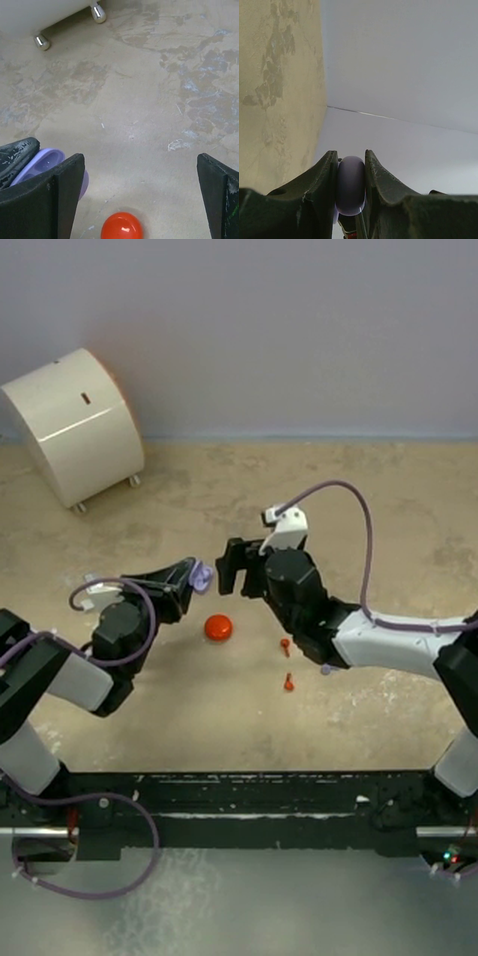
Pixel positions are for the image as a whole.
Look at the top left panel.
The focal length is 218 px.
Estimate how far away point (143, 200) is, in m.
0.266
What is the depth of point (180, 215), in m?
0.248
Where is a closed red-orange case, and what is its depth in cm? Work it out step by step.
Location: (121, 235)
Edge pixels: (101, 235), (142, 235)
Span in the image = 142 - 101 = 41 px
Actual span ≈ 4.8 cm
Depth = focal length * actual span / span in the image = 218 * 4.8 / 41 = 25.5 cm
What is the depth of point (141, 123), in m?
0.306
